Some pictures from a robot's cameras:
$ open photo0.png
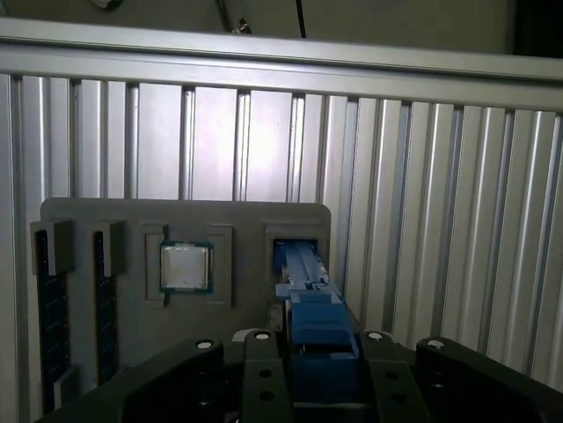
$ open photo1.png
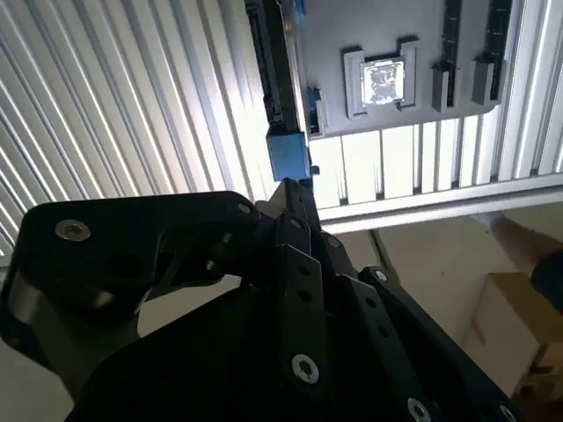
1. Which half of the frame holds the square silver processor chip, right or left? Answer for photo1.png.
right
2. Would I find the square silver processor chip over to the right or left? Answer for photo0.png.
left
